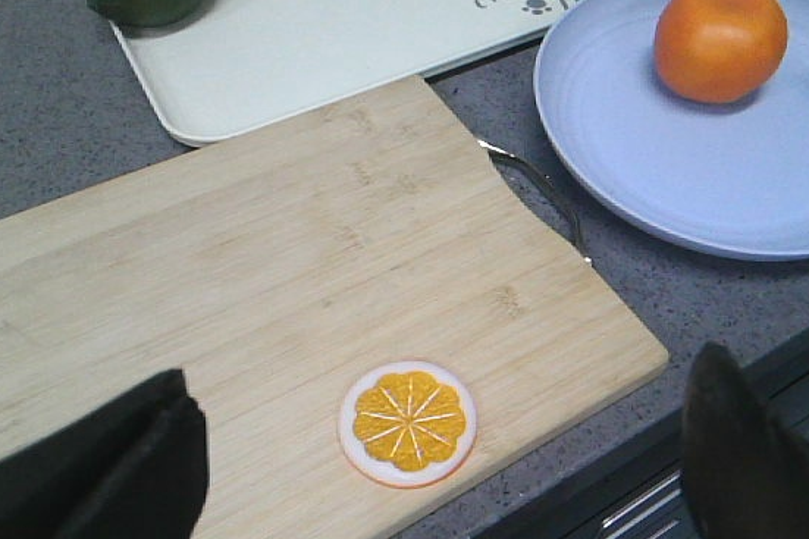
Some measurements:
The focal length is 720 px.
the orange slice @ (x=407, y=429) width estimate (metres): 0.057
